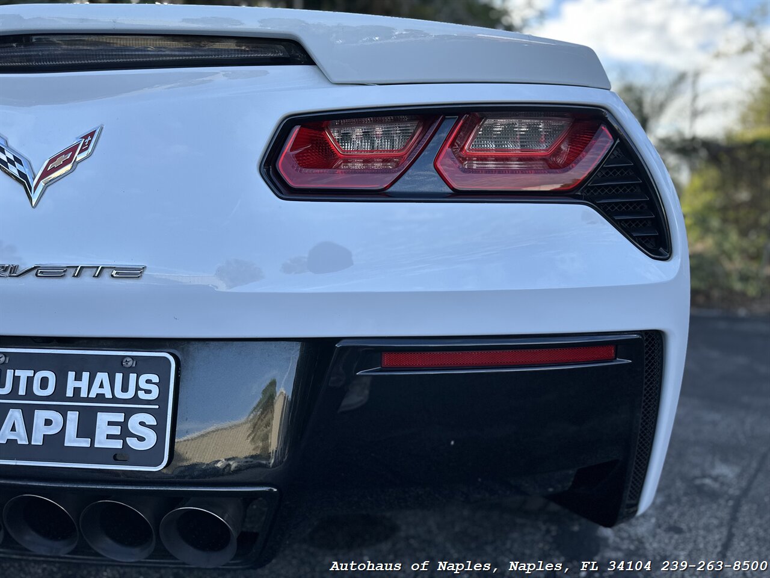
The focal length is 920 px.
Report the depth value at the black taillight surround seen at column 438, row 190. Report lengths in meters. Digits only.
1.23

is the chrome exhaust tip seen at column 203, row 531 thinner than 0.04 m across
No.

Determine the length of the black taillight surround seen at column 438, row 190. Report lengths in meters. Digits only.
0.54

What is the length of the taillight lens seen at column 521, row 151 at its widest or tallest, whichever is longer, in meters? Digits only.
0.24

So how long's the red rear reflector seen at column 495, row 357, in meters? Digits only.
0.31

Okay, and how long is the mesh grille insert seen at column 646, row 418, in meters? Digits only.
0.27

